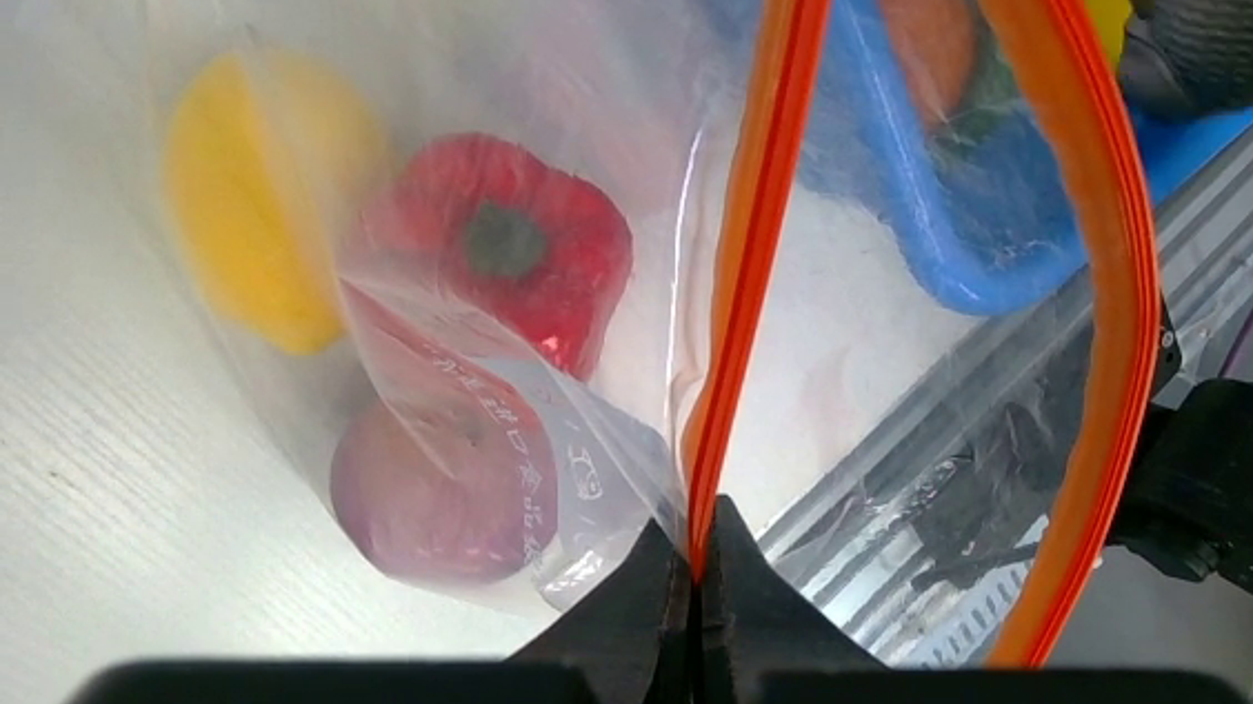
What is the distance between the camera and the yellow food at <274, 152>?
approximately 26.9 cm
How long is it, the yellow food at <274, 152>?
approximately 8.8 cm
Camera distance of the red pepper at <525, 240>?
approximately 29.9 cm
